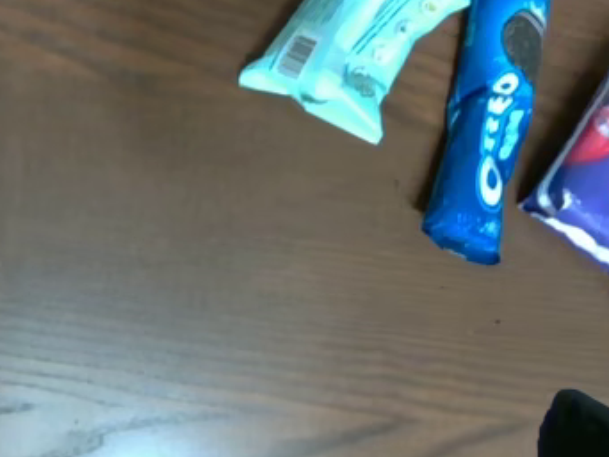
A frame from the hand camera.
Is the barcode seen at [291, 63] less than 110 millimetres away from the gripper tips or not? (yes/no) no
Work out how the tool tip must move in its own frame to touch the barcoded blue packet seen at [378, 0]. Shift 63 millimetres to the right, 40 millimetres up and 263 millimetres forward.
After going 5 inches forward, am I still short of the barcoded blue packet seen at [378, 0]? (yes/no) yes
